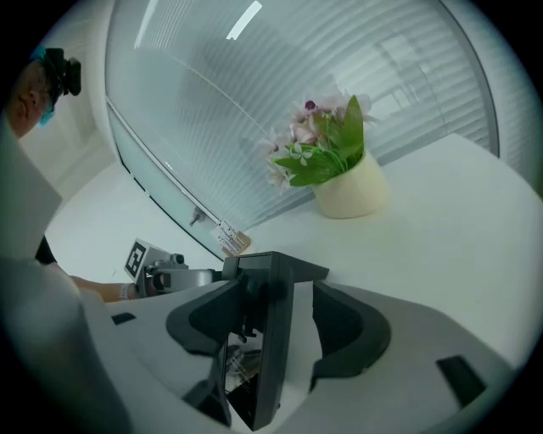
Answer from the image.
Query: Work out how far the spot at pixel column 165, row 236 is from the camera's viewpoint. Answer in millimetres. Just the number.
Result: 1221
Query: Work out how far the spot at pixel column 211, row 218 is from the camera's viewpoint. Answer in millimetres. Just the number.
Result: 725
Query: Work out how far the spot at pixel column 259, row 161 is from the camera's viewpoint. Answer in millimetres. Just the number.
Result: 377
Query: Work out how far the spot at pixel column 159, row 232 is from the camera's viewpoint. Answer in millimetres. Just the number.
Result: 1191
